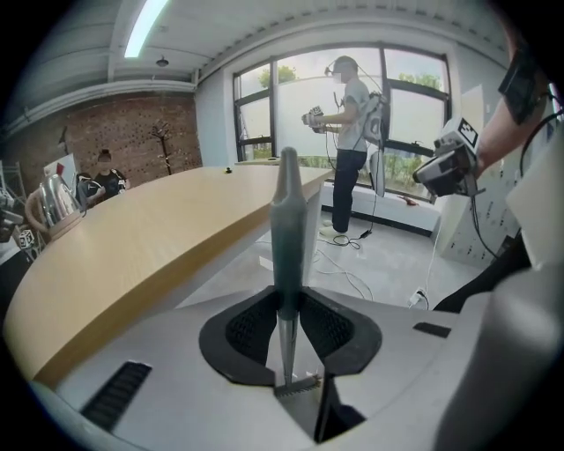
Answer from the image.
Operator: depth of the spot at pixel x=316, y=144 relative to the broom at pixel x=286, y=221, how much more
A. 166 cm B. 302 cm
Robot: A
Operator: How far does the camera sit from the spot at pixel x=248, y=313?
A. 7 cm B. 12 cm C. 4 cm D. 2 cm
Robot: A
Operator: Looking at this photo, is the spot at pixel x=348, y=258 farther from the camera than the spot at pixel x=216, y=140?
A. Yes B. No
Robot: B
